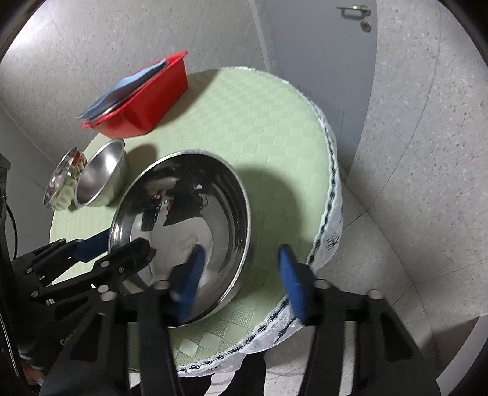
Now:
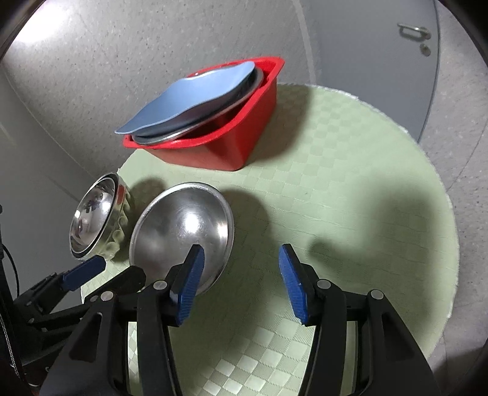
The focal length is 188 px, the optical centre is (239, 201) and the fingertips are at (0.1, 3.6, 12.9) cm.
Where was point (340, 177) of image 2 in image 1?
[214, 129]
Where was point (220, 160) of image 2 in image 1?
[135, 126]
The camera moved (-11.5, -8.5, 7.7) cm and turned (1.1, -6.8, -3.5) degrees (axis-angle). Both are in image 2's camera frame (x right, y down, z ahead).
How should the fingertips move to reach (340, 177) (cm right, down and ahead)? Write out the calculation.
In image 1: (214, 129)
Lens distortion: too large to triangulate
Depth ≈ 18.1 cm
Right of the camera ≈ 10.9 cm
Down from the camera ≈ -2.6 cm
From the fingertips = (right, down, depth) − fingertips = (10.9, -2.6, 18.1) − (0.1, 3.6, 12.9) = (10.8, -6.2, 5.2) cm
Between the fingers? no
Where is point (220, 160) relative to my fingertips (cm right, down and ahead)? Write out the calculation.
In image 1: (135, 126)
Lens distortion: too large to triangulate
Depth ≈ 20.7 cm
Right of the camera ≈ -2.1 cm
Down from the camera ≈ -4.7 cm
From the fingertips = (right, down, depth) − fingertips = (-2.1, -4.7, 20.7) − (0.1, 3.6, 12.9) = (-2.2, -8.3, 7.8) cm
Between the fingers? no
